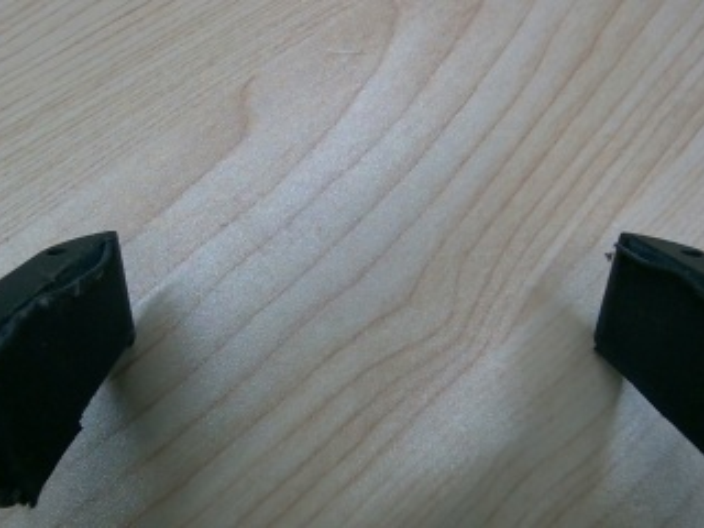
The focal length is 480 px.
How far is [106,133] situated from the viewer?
0.110 metres

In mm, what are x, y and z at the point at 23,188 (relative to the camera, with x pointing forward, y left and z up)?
(103, 74, 17)

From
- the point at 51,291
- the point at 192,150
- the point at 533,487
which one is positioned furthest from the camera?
the point at 192,150

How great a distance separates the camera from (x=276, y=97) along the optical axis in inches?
4.58

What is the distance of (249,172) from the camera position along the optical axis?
10.8cm

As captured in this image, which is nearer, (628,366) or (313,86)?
(628,366)

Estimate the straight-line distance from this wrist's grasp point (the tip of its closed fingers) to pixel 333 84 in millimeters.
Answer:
42

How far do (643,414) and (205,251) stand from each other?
0.092 m

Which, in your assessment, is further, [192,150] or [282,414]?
[192,150]

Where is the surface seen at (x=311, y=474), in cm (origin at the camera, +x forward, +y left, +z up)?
(8.5, 0.7, -3.8)

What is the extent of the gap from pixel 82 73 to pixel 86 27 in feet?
0.053

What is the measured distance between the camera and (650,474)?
0.289 ft

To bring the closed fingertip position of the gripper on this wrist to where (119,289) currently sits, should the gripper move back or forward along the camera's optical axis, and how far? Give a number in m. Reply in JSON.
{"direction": "back", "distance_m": 0.028}

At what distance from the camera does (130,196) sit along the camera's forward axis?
0.104m

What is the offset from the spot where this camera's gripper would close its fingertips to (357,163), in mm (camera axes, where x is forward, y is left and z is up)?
(2, -1, 18)

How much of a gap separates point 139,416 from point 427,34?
11.4 cm

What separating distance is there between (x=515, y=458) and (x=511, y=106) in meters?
0.081

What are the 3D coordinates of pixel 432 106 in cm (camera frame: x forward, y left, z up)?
(11.8, -1.9, 3.8)

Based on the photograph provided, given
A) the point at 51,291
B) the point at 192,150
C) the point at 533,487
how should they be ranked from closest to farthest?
the point at 51,291 → the point at 533,487 → the point at 192,150

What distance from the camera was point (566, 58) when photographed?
126mm

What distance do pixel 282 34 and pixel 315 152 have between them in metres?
0.039

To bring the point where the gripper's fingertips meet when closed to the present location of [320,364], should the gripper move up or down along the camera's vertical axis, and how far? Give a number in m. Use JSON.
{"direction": "down", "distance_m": 0.024}

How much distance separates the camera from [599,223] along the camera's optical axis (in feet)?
0.352

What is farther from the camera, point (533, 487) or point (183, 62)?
point (183, 62)

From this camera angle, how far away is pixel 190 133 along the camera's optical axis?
0.365 feet

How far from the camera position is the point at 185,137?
0.363 feet
